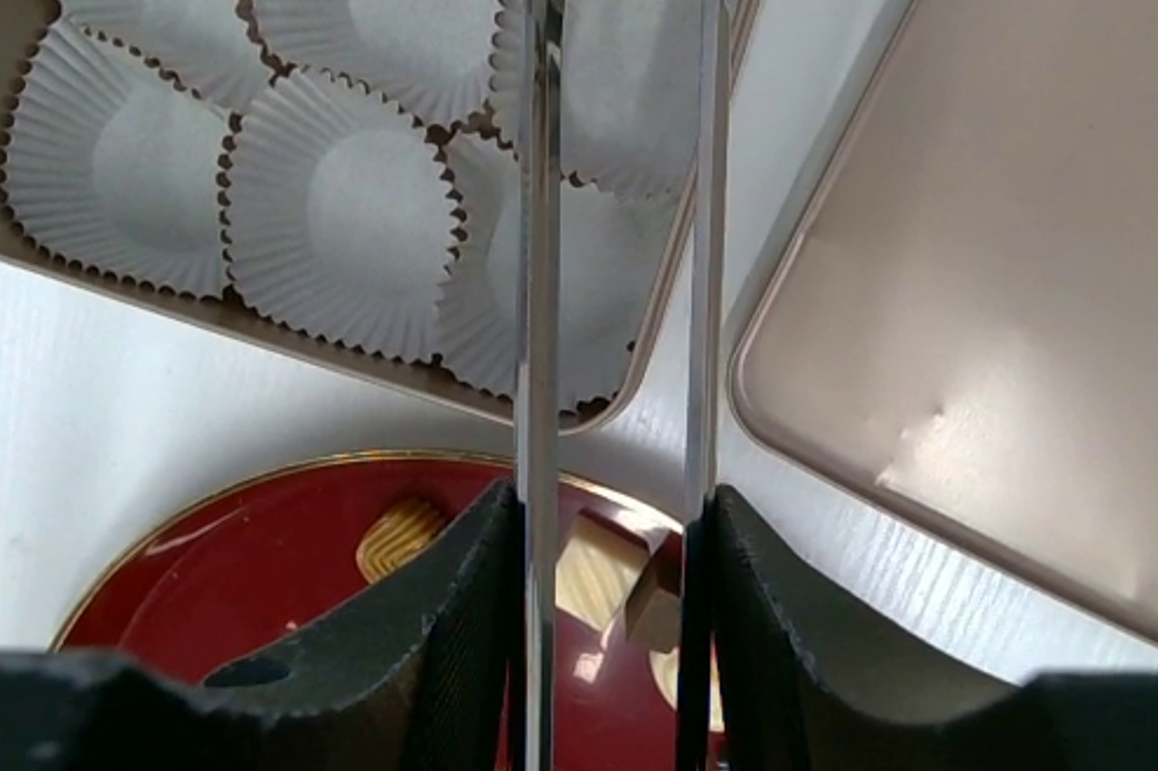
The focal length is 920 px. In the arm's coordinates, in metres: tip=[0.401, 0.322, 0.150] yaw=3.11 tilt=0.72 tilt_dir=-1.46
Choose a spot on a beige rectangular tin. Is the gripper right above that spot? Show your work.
Beige rectangular tin: pixel (1060, 322)
Spot straight below the gripper: (672, 379)
Gap right in the picture ≈ 0.109 m
Gap up in the picture ≈ 0.019 m
Picture right, in the arm's axes = (cos(yaw), sin(yaw)) = (cos(3.11), sin(3.11)) = (-1.000, 0.032)
Picture up, in the arm's axes = (-sin(yaw), cos(yaw)) = (-0.032, -1.000)
Move = gap right · picture right + gap up · picture up = 0.109 · (-1.000, 0.032) + 0.019 · (-0.032, -1.000) = (-0.110, -0.016) m
New position = tip + move = (0.401, 0.322) + (-0.110, -0.016) = (0.291, 0.306) m
Length of the move = √((-0.110)² + (-0.016)²) = 0.111 m
Lined up (within 0.02 m)? 0.111 ≥ 0.02, so no
